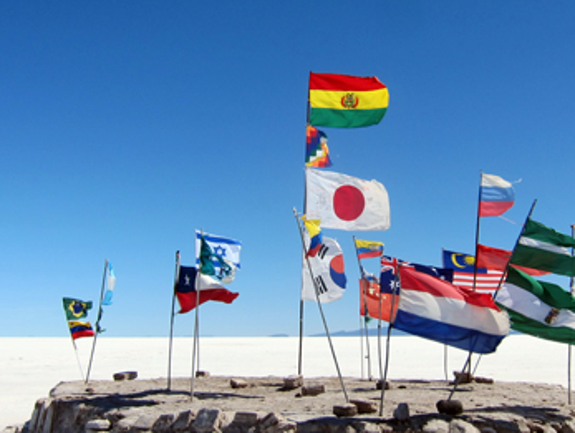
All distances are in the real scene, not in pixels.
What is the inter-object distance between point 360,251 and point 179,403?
6.84m

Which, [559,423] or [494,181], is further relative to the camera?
[494,181]

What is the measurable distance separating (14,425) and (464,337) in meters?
14.1

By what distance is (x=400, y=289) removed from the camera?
1229 cm

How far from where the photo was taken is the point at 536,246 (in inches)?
522

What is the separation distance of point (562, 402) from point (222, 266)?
333 inches

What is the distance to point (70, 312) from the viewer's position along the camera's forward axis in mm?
18829

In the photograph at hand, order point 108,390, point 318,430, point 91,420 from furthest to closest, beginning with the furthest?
point 108,390 > point 91,420 > point 318,430

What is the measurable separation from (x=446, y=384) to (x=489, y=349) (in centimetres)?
664

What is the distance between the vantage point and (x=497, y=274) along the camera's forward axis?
15504mm

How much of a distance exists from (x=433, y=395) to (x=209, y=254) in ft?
20.6

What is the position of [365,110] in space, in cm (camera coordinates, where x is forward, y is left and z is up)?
(1743, -213, 287)

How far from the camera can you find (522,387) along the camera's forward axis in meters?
17.8

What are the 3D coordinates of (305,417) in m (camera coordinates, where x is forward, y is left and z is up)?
(12.33, -0.36, -3.76)

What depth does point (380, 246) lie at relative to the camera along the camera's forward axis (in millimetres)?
18589

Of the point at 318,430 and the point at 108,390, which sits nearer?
the point at 318,430

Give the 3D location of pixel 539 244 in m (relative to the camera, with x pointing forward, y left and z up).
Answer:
(13.26, -5.27, -0.59)

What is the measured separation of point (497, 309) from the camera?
486 inches

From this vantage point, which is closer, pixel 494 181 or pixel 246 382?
pixel 494 181

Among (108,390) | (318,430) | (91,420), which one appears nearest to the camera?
(318,430)

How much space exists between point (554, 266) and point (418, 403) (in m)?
4.07

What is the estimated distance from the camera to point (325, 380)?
2006 centimetres

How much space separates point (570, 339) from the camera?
1248cm
